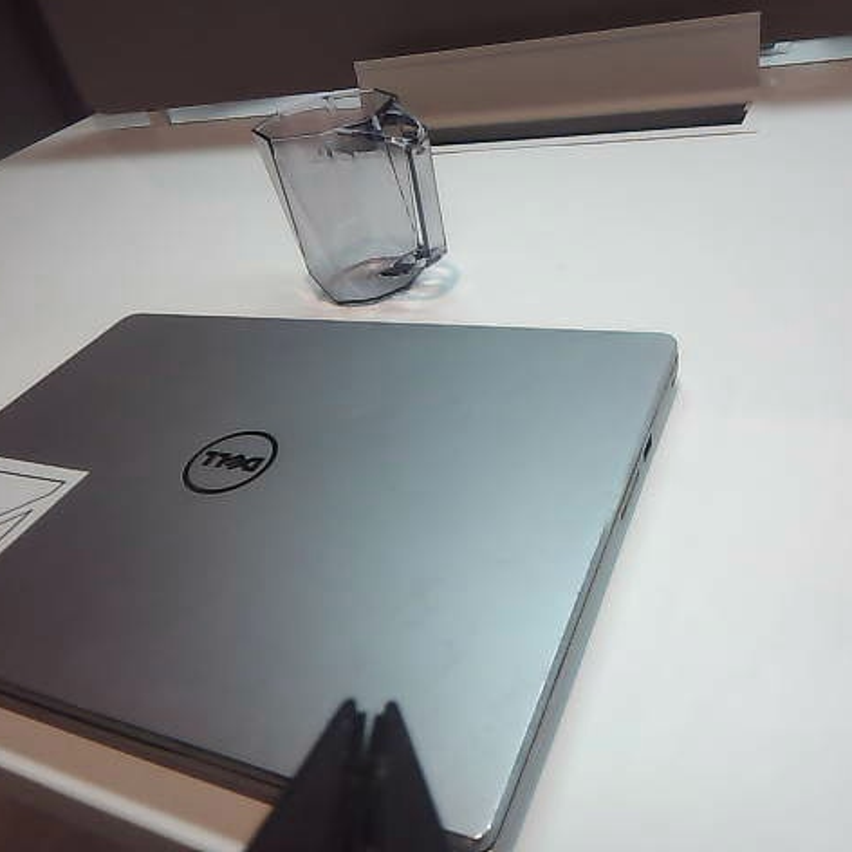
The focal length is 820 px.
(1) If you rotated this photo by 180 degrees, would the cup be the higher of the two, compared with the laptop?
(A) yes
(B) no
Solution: (B) no
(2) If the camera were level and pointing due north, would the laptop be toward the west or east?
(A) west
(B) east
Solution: (A) west
